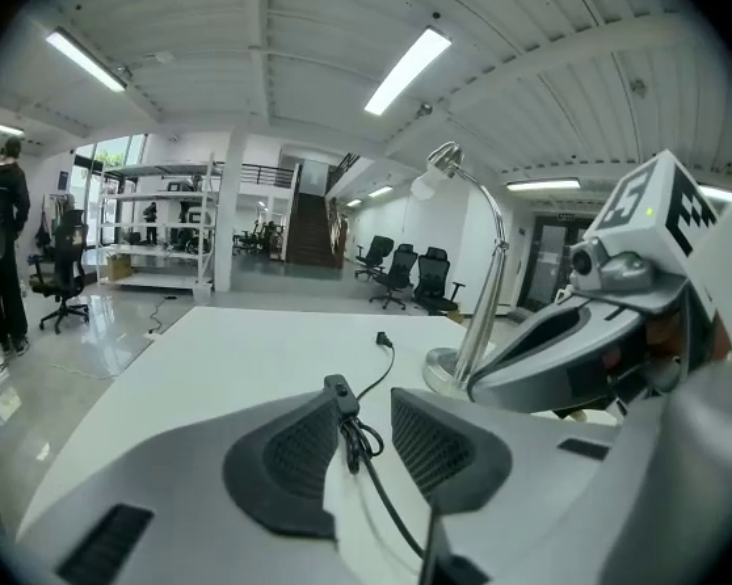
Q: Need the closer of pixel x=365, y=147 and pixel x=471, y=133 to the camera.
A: pixel x=471, y=133
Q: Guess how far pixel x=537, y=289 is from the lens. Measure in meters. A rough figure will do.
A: 3.9
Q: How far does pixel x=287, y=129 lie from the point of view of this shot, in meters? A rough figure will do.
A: 2.4
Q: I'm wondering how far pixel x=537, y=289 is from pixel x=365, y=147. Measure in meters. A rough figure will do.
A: 4.8
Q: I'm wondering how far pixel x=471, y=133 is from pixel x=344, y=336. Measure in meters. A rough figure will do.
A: 3.2
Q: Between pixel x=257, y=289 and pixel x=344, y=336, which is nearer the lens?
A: pixel x=344, y=336
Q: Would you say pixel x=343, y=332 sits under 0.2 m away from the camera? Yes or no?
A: no
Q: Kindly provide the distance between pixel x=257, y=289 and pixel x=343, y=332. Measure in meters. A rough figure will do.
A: 3.3
